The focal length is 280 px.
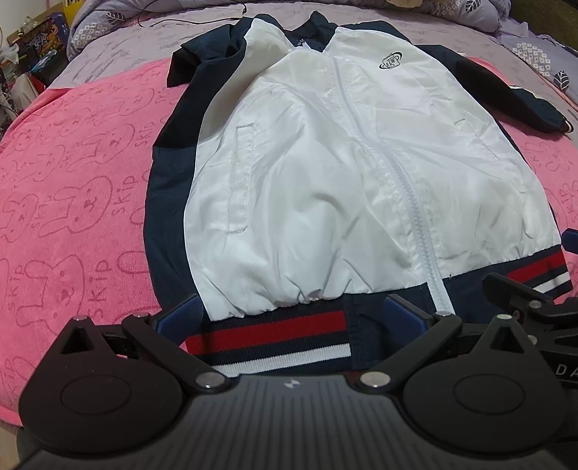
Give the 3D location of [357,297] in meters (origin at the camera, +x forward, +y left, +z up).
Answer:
(0.172, -0.043, -0.039)

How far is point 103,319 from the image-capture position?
0.582 ft

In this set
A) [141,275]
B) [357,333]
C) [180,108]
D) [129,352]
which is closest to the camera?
[129,352]

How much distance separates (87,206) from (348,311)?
272 mm

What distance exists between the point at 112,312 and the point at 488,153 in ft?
1.31

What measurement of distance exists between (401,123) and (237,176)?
202mm

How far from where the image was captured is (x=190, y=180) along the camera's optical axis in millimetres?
237

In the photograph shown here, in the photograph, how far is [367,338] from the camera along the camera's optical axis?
0.16 metres

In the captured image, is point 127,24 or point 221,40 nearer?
point 221,40

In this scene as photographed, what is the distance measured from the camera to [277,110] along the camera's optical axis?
26.1 centimetres

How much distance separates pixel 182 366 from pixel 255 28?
376mm

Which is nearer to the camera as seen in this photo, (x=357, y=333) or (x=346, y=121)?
(x=357, y=333)

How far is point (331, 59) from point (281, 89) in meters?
0.14

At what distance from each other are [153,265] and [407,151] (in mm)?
237

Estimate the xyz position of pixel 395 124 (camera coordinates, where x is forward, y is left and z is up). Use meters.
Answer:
(0.290, -0.122, 0.126)

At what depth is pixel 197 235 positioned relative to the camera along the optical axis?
0.20 metres

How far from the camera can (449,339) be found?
0.07 meters

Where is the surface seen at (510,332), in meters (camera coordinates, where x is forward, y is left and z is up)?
(0.069, -0.074, -0.033)

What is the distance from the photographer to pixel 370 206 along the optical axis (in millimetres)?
192

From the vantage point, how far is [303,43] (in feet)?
1.47

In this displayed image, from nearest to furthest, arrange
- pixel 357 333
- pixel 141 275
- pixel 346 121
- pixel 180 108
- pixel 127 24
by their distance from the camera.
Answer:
pixel 357 333 < pixel 141 275 < pixel 180 108 < pixel 346 121 < pixel 127 24

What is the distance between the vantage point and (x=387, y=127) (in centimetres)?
28.8
